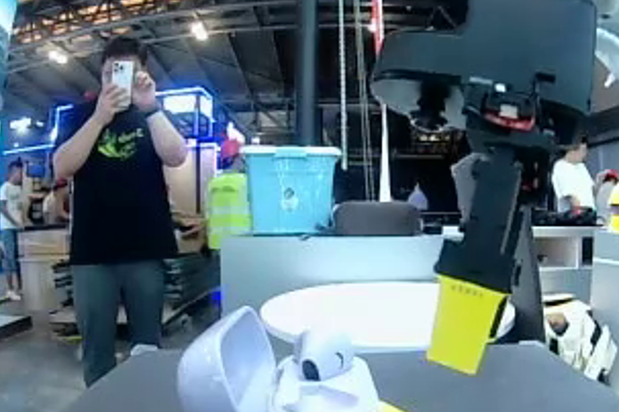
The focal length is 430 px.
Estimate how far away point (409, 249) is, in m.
1.402
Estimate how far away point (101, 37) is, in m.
5.137
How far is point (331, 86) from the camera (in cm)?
495.6
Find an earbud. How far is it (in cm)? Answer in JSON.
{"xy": [323, 351], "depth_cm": 9.8}
